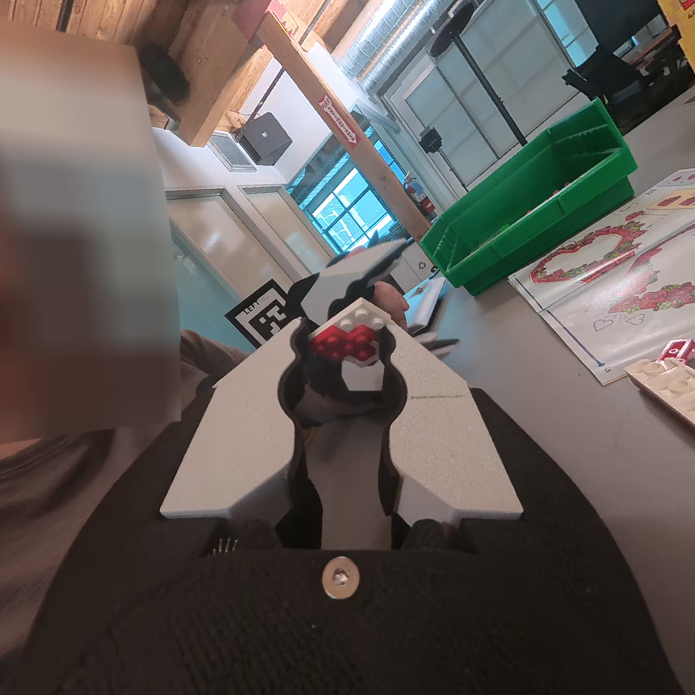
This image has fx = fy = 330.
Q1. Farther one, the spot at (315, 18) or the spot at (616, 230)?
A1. The spot at (315, 18) is the more distant one.

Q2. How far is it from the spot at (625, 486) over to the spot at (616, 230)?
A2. Straight line: 0.9 feet.

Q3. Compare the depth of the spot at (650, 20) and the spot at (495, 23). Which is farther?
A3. Farther: the spot at (495, 23)

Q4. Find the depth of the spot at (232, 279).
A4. Close to 9.3 feet.

